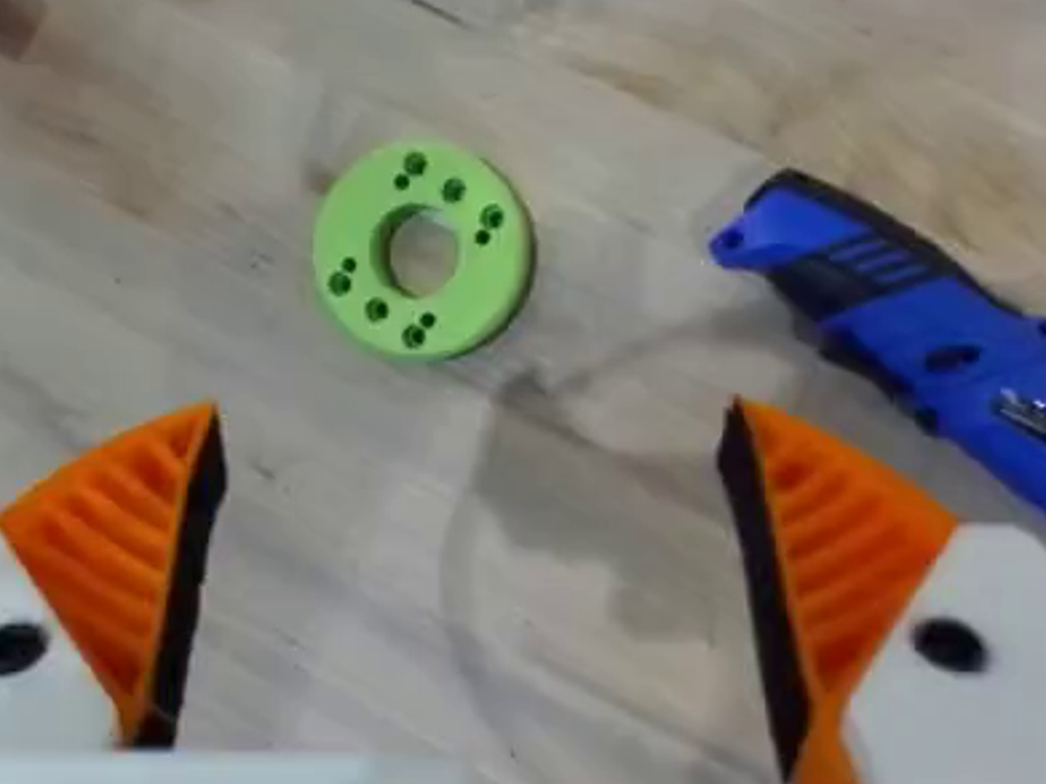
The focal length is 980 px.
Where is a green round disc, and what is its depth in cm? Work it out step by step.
Location: (410, 177)
Edge pixels: (314, 252), (531, 252)
Apparent size = 531 - 314 = 217 px
Physical size ≈ 8.9 cm
Distance from the camera = focal length × physical size / apparent size = 980 × 8.9 / 217 = 40.2 cm
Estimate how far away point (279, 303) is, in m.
0.430
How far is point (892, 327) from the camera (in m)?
0.341
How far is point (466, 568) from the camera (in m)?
0.418
